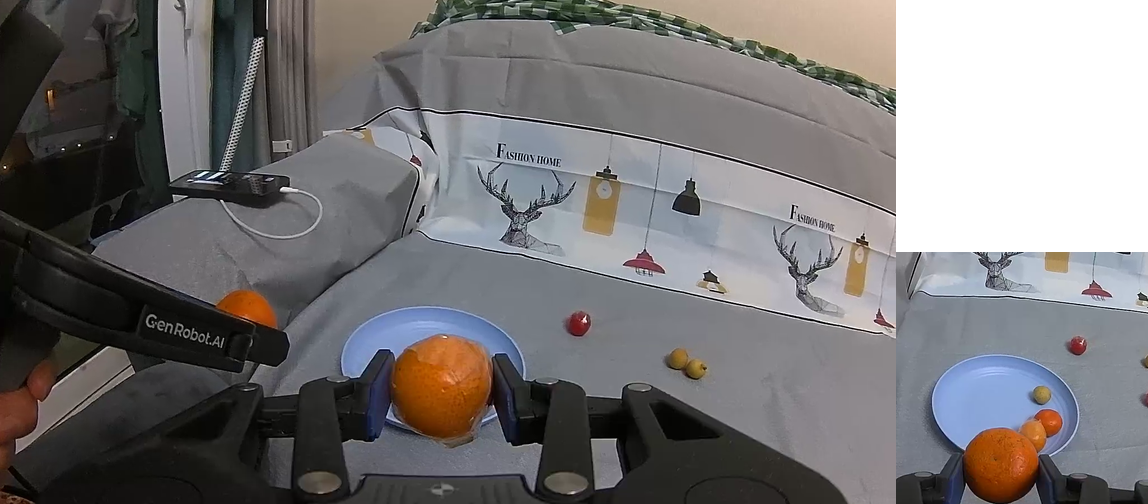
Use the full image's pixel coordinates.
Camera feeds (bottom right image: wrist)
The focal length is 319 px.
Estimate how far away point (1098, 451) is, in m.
0.41
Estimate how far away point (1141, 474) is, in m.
0.38
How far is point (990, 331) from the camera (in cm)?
58.6
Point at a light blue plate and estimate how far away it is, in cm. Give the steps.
Pixel: (977, 398)
Opposite edges: (931, 399), (1078, 408)
Apparent span = √((1078 - 931)² + (408 - 399)²) = 147 px
Actual span ≈ 20.2 cm
Distance = focal length · actual span / apparent span = 319 · 20.2 / 147 = 43.8 cm
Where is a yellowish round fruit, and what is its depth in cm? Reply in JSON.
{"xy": [1042, 394], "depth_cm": 44.9}
